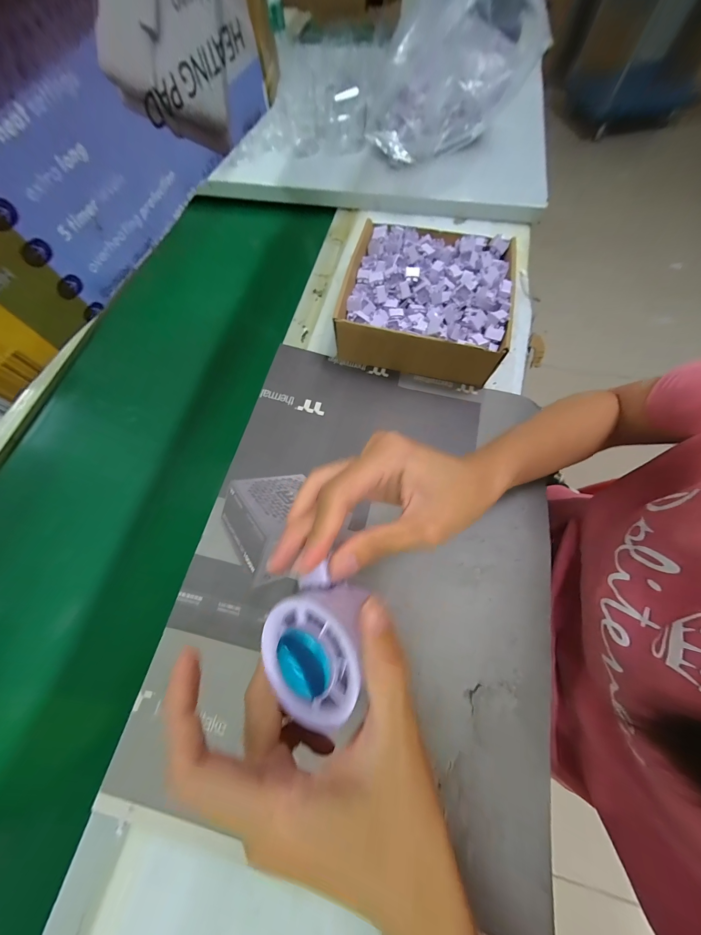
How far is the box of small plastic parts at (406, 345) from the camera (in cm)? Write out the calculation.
Opposite edges: (342, 283), (510, 346)
True size ≈ 24.2 cm
Size in pixels = √((510 − 342)² + (346 − 283)²) = 179 px
Focal length ≈ 300 px
Depth = focal length × true size / size in pixels = 300 × 24.2 / 179 = 40.6 cm
